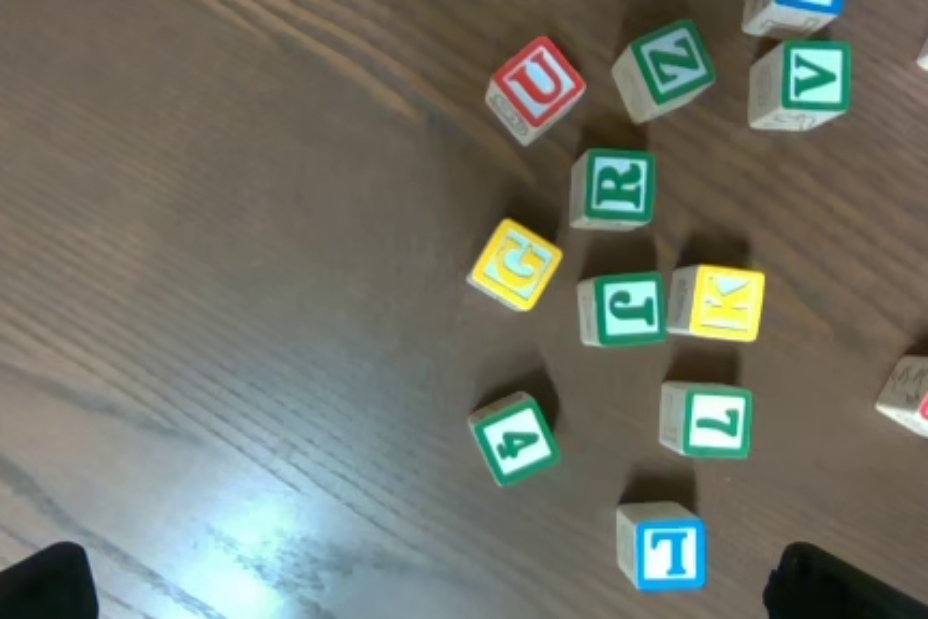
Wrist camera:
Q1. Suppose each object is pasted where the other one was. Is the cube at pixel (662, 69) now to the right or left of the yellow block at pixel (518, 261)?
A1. Left.

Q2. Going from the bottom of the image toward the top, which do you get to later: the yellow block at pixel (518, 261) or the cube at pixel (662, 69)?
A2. The cube.

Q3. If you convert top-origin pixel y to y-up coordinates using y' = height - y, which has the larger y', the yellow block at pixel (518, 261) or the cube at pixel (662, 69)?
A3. The cube.

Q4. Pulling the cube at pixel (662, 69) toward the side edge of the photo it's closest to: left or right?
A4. Right.

